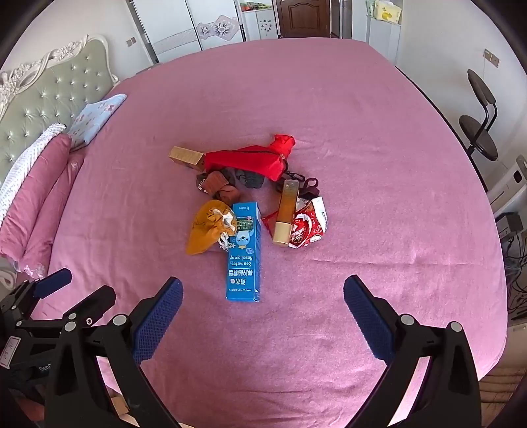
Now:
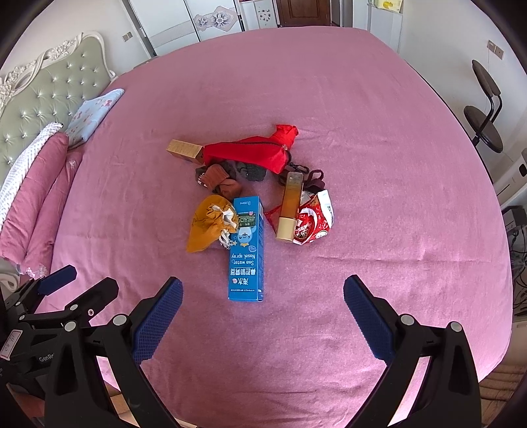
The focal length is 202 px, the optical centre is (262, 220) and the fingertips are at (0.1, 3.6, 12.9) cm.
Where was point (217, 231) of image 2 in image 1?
[217, 234]
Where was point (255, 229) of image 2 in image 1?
[253, 232]
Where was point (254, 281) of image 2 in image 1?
[251, 282]
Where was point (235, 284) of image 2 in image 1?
[232, 284]
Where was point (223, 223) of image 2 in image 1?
[222, 226]
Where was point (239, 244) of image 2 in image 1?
[237, 246]
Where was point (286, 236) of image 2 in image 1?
[282, 240]
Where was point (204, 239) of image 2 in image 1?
[204, 241]
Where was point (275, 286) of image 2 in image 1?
[271, 288]
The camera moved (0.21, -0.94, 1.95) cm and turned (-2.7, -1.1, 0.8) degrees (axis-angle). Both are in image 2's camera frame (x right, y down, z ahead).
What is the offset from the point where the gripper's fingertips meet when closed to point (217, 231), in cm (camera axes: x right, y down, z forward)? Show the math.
Match in image 1: (217, 234)
Lens distortion: small
Corrected for the turn = (217, 234) rotated by (2.7, 1.1, -0.8) degrees = (221, 225)
Parallax in y = 225 - 231 = -6 px, too small to triangulate
Estimated depth ≈ 30.1 cm
Right of the camera = (x - centre x) * depth / focal length = (217 - 262) * 30.1 / 202 = -6.7 cm
Down from the camera = (y - centre y) * depth / focal length = (231 - 220) * 30.1 / 202 = 1.6 cm
From the fingertips = (right, down, depth) - fingertips = (-6.7, 1.6, 30.1) - (0.1, 3.6, 12.9) = (-6.8, -2.0, 17.2) cm
Between the fingers? no
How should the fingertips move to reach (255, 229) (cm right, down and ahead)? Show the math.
Match in image 1: (253, 232)
Lens distortion: small
Corrected for the turn = (253, 232) rotated by (2.7, 1.1, -0.8) degrees = (257, 223)
Parallax in y = 223 - 229 = -6 px, too small to triangulate
Estimated depth ≈ 32.3 cm
Right of the camera = (x - centre x) * depth / focal length = (255 - 262) * 32.3 / 202 = -1.1 cm
Down from the camera = (y - centre y) * depth / focal length = (229 - 220) * 32.3 / 202 = 1.4 cm
From the fingertips = (right, down, depth) - fingertips = (-1.1, 1.4, 32.3) - (0.1, 3.6, 12.9) = (-1.2, -2.2, 19.4) cm
Between the fingers? no
